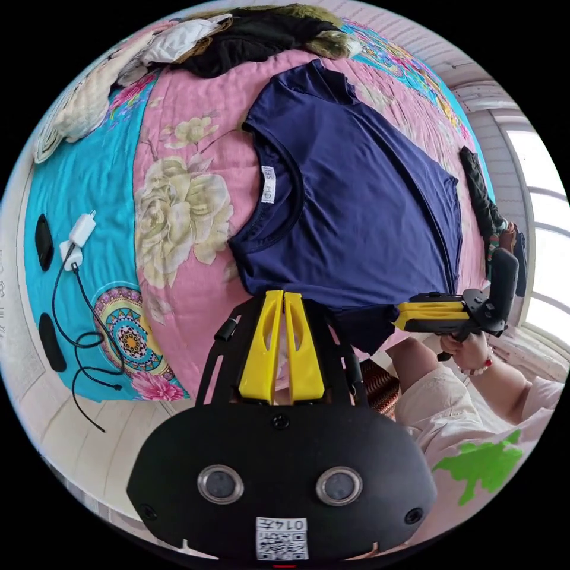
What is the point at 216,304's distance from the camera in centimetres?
22.1

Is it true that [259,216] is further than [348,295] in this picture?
No

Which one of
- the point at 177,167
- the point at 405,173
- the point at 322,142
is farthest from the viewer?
the point at 405,173

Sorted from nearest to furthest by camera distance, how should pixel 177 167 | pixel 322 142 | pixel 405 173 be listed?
pixel 177 167 → pixel 322 142 → pixel 405 173

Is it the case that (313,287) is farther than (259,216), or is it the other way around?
(313,287)

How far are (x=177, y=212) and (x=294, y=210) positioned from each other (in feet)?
0.563

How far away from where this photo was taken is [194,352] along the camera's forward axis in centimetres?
23.4

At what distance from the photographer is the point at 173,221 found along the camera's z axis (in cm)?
19.3

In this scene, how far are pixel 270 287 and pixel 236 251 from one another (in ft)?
0.216

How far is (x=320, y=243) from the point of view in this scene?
24.2cm

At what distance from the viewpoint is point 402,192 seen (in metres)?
0.271

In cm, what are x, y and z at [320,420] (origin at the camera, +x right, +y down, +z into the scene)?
(1.1, 4.4, 4.6)

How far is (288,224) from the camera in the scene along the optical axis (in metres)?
0.231

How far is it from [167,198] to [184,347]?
9.07 inches

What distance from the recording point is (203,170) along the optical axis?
19.0cm

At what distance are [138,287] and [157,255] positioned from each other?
0.065 metres

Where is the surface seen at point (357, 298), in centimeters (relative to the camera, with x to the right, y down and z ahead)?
(12.3, 1.4, 28.4)

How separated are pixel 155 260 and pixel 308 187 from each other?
25.1 cm

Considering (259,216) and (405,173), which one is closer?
(259,216)

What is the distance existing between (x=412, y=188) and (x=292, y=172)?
0.948 feet

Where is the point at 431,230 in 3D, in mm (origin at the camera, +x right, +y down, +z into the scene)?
(372, -157, 320)

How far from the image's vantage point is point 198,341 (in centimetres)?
22.9

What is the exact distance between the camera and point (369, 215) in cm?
25.7
